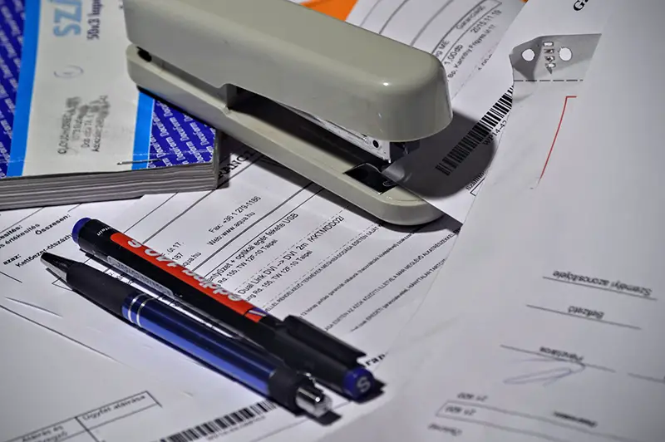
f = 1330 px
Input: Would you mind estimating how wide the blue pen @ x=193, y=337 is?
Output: 1.2 cm
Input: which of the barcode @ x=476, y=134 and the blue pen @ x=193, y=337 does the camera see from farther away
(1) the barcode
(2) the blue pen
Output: 1
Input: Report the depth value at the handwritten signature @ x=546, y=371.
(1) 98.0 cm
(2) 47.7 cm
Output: 2
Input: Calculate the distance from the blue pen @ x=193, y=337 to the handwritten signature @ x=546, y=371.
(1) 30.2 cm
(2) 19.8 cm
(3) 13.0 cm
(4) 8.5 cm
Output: 3
